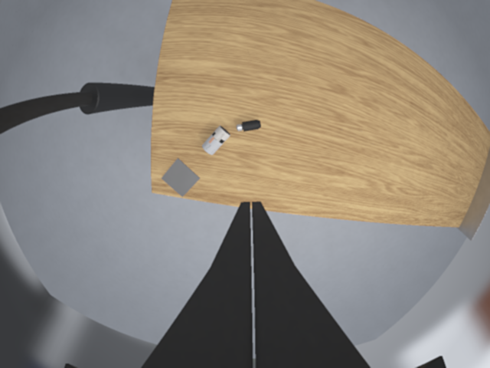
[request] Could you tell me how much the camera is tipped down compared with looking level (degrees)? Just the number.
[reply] 66
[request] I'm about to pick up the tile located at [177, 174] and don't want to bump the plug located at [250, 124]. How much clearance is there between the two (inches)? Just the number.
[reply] 5.9
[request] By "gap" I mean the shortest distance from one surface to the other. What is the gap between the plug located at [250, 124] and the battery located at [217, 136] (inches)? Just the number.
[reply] 0.7
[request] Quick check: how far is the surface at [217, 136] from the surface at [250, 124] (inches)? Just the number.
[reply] 3.0
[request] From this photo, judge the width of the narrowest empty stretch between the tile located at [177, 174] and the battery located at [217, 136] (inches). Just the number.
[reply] 2.8
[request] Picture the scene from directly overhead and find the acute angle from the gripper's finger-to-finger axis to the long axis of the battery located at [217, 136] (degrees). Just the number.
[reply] 44
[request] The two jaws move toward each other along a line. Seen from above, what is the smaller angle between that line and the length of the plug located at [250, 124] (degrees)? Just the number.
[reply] 8
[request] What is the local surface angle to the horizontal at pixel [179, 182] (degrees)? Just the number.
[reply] 0
